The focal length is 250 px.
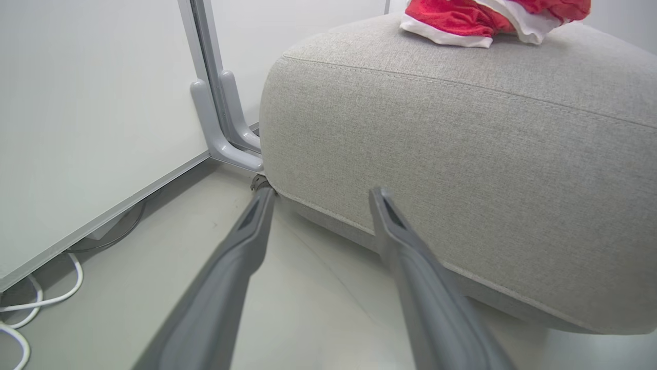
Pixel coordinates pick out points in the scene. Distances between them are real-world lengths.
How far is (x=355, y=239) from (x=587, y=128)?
1.035 feet

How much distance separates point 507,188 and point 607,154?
0.077m

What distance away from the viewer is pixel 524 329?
368 millimetres

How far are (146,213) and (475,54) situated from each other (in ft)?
2.161

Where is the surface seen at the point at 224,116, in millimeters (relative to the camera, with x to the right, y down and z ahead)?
(-258, -152, 619)

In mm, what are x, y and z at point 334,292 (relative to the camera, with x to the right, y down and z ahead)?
(10, 194, 423)

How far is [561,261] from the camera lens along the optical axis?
0.240 meters

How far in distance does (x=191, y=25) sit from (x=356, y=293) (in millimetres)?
583

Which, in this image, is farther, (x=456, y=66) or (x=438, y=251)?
(x=438, y=251)

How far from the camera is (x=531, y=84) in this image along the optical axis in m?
0.221

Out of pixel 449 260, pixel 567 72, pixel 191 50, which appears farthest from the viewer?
pixel 191 50

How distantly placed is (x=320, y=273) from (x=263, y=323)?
0.122 metres

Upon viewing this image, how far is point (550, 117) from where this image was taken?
0.209 metres

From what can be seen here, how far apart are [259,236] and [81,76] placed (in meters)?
0.466

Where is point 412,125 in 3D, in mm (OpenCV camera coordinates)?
(87, -54, 261)

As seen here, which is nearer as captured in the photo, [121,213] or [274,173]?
[274,173]

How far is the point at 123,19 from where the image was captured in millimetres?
375

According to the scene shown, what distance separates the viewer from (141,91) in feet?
1.418

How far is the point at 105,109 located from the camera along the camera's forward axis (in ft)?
1.291

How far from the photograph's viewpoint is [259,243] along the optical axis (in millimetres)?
86

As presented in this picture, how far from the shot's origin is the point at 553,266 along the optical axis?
247mm

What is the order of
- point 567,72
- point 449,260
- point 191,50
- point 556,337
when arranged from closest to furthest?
1. point 567,72
2. point 449,260
3. point 556,337
4. point 191,50

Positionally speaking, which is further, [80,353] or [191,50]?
[191,50]
